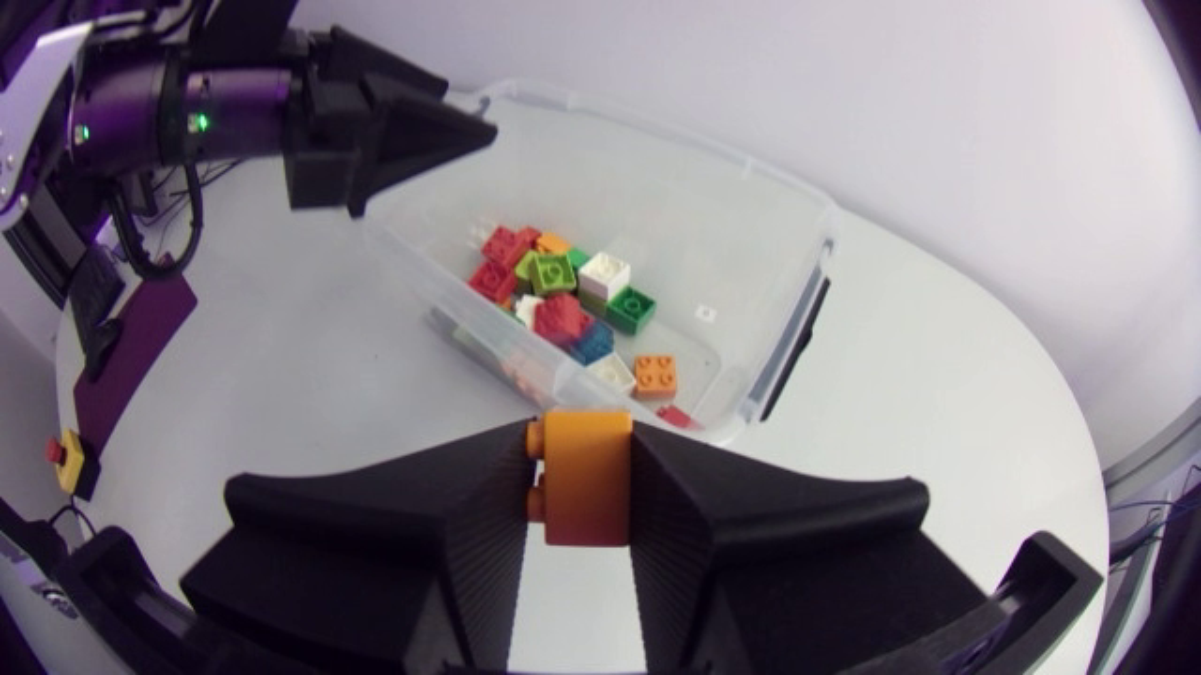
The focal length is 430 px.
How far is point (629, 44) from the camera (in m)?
0.486
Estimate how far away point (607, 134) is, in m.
0.294
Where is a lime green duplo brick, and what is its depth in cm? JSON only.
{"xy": [552, 274], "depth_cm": 35.7}
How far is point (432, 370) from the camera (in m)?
0.358
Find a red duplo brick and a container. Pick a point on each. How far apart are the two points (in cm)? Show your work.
Red duplo brick: at (560, 319), depth ≈ 33.0 cm
Container: at (593, 175), depth ≈ 32.5 cm
Gap in the image plane ≈ 11.7 cm
Depth gap = 33.0 - 32.5 = 0.5 cm
Total distance = √(gap in the image plane² + depth gap²) = √(11.7² + 0.5²) = 11.7 cm
